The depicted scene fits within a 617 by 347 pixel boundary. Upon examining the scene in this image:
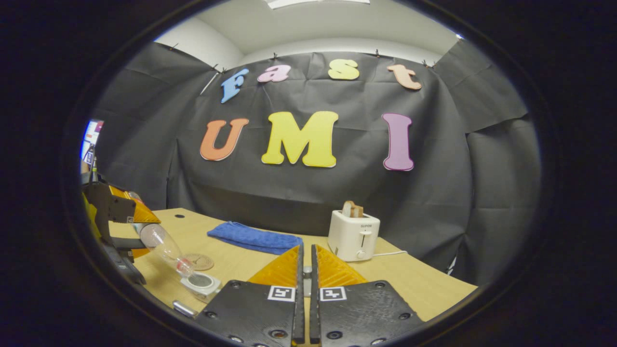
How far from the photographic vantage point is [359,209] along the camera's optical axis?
49.4 centimetres

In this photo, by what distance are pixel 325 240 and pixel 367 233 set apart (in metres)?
0.264

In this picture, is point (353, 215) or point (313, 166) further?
point (313, 166)

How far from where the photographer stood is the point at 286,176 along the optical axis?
0.671 metres

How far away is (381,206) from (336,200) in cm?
19.8

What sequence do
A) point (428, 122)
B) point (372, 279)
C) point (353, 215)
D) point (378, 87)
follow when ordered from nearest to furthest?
point (372, 279) < point (353, 215) < point (428, 122) < point (378, 87)

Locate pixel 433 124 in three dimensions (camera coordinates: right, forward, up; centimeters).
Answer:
(60.5, 54.5, 29.4)

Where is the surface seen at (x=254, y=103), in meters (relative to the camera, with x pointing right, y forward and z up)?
(-0.335, 0.780, 0.495)

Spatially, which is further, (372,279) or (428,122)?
(428,122)

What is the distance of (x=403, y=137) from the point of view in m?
0.579

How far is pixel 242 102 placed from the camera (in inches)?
31.33

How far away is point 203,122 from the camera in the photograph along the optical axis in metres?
0.785

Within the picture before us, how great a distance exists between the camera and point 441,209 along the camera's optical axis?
51.6 centimetres

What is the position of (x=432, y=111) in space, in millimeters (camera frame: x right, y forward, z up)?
(631, 544, 385)

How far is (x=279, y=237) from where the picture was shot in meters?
0.541

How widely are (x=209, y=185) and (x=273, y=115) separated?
53.6 cm

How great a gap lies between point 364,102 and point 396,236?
2.449ft

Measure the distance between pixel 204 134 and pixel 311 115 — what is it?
26.62 inches

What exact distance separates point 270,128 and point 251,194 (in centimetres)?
37.7

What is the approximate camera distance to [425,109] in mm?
557

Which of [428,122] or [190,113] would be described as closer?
[428,122]

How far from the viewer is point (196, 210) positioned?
698 millimetres

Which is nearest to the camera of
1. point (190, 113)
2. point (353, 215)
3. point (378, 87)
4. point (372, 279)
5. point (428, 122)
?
point (372, 279)
